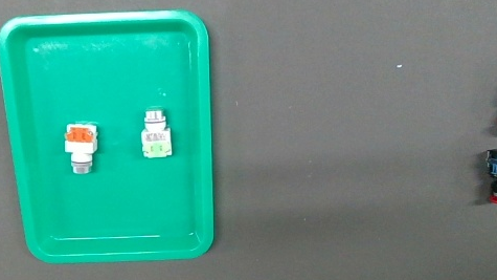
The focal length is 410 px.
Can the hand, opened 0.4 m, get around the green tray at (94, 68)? Yes
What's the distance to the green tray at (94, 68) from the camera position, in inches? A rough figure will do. 21
